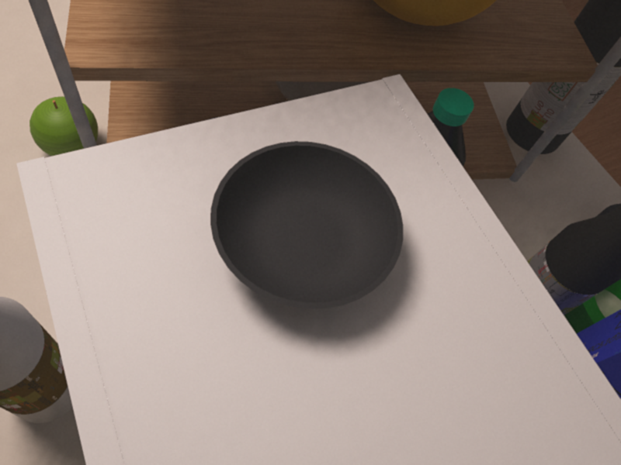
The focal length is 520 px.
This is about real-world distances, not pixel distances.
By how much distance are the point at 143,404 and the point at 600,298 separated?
1.745 ft

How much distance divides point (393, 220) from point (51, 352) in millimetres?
274

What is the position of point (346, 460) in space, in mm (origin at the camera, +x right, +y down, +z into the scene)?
(16, 103, 236)

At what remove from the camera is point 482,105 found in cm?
69.1

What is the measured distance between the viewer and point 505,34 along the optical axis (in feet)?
1.67

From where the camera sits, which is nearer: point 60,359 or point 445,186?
point 445,186

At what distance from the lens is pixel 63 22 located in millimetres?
680

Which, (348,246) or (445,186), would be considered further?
(445,186)

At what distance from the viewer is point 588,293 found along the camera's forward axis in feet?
1.46

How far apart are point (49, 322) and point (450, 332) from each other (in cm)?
38.5

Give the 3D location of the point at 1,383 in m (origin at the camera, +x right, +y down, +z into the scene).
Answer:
(-0.201, 0.098, 0.338)

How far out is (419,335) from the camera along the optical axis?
0.887 feet

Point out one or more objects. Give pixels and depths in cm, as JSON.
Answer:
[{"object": "bowl", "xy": [307, 225], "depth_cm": 28.9}]

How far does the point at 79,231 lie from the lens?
273 mm

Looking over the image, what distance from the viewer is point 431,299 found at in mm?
282

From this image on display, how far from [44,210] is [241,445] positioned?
6.25 inches

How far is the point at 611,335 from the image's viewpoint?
0.40 meters

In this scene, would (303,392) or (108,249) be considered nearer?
(303,392)
